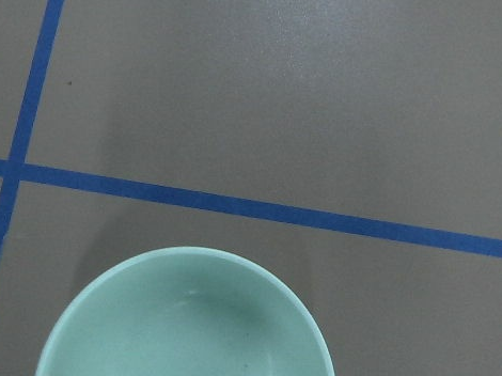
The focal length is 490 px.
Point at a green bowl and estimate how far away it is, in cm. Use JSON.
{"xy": [179, 318], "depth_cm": 26.8}
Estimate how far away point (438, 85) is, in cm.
30.0
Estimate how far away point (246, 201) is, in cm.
28.6
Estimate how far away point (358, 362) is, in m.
0.274
